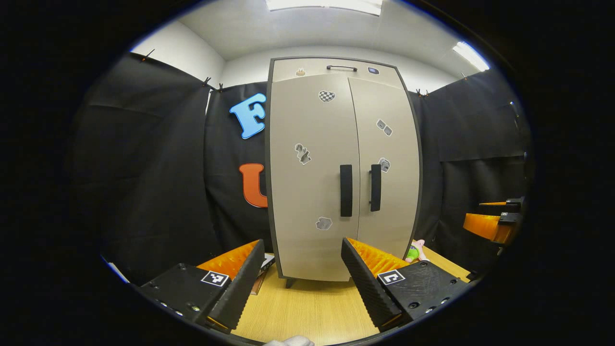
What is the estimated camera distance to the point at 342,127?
16.46 inches

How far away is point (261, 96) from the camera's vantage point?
102.7cm

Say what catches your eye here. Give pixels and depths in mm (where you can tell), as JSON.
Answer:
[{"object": "wooden tabletop", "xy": [307, 312]}, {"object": "shoe cabinet", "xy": [343, 67], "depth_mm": 457}]

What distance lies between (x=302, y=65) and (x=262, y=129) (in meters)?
0.681

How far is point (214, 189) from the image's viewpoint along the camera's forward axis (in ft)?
3.239

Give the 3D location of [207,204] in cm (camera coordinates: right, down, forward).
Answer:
(-71.8, 24.3, 93.4)

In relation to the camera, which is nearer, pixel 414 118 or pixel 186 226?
pixel 414 118

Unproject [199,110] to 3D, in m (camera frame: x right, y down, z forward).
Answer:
(-0.804, -0.555, 0.856)

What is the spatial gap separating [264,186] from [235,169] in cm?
26.3

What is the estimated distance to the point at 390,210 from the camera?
43.4cm

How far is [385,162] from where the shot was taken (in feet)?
1.385

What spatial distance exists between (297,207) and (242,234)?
833mm

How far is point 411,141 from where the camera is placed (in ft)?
1.361

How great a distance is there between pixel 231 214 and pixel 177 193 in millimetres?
449

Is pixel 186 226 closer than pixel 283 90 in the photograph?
No

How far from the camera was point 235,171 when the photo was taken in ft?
3.357

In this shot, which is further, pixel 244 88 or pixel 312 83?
pixel 244 88

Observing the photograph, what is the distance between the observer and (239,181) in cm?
102.5
